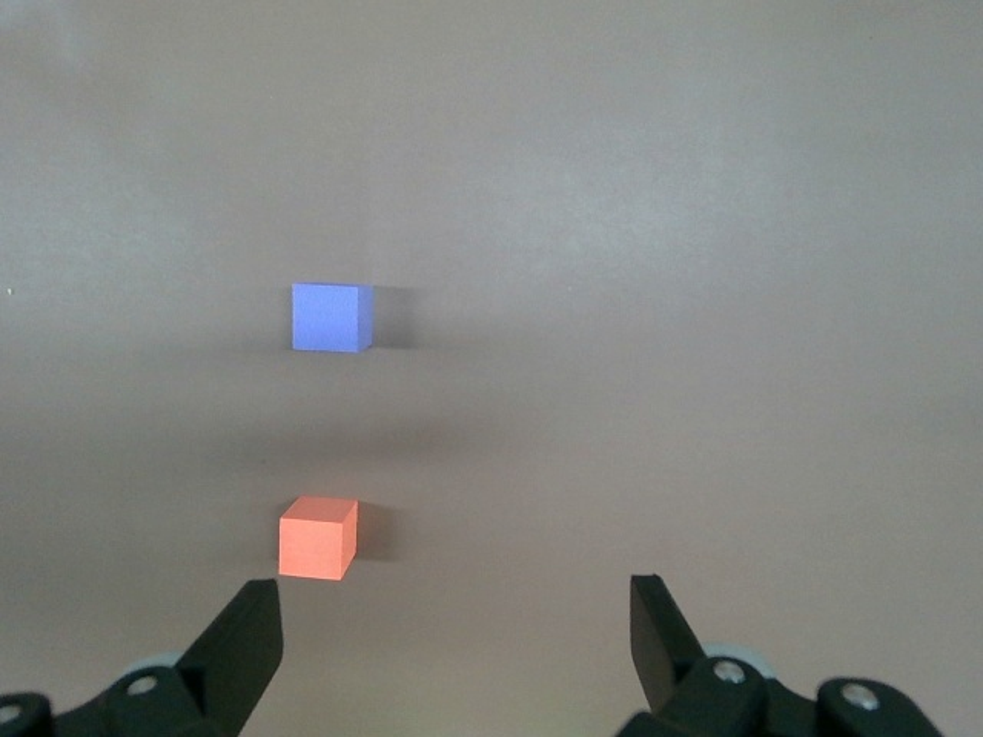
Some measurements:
Input: Left or right: where is the blue block near x=332, y=313 relative to the jaws?
A) right
B) left
Output: B) left
Input: In the left-right direction, how far is the orange block near x=318, y=525 from the fingers?
A) 155 mm left
B) 155 mm right
Output: A) 155 mm left
Input: Along the gripper's own up/down axis, how far is the blue block near x=332, y=313 from the gripper's pointing line?
A) 67 mm down
B) 67 mm up
Output: B) 67 mm up
Input: In gripper-forward terms, how far away is the orange block near x=318, y=525 from the tips?
A) 706 mm
B) 395 mm
Output: B) 395 mm
